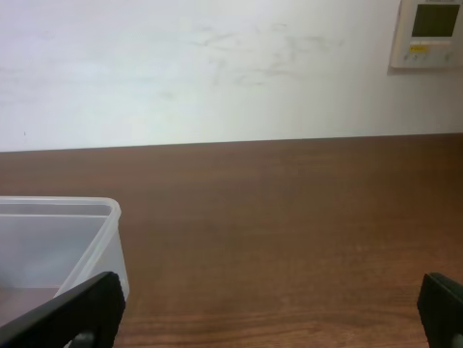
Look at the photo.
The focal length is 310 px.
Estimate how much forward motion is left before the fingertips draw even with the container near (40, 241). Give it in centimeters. 15.6 cm
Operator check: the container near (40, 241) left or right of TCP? left
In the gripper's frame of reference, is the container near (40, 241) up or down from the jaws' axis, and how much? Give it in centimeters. 10.1 cm down
